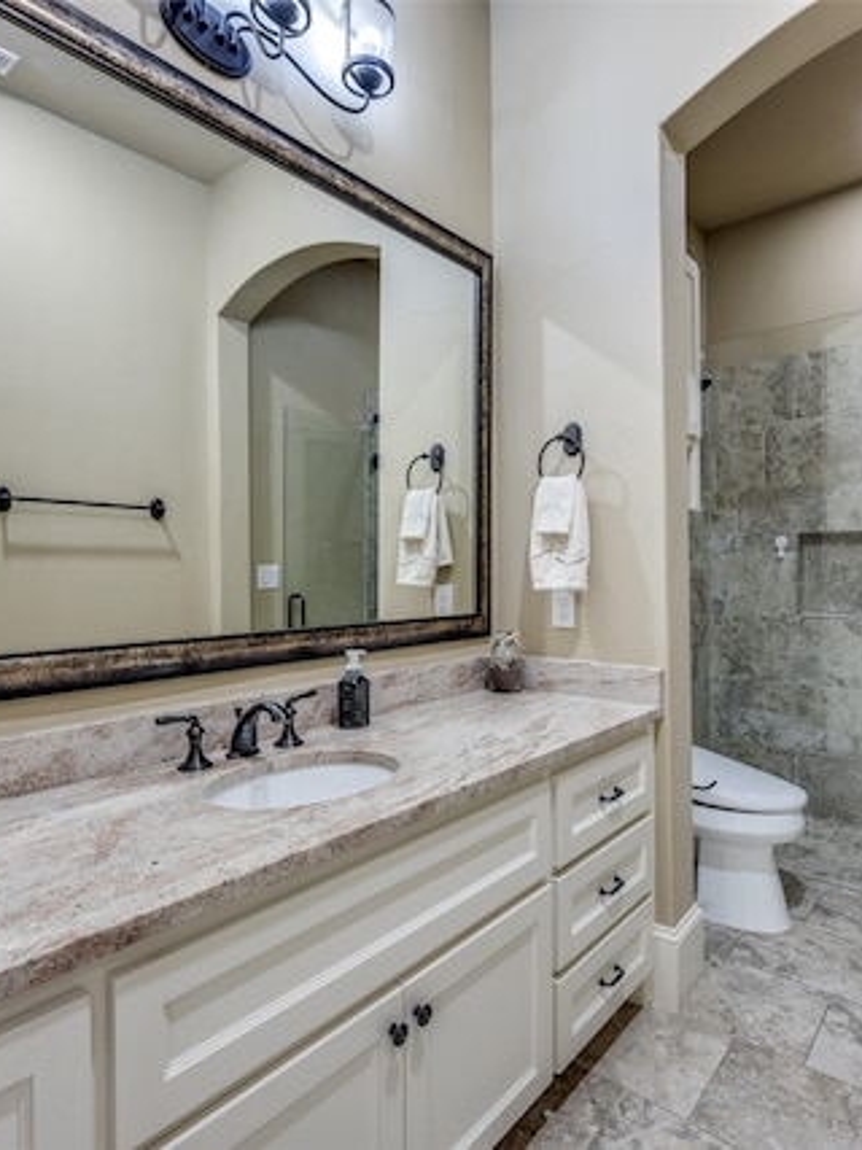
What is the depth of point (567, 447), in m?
1.884
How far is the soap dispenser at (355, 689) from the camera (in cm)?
152.2
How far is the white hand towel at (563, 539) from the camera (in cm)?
184.7
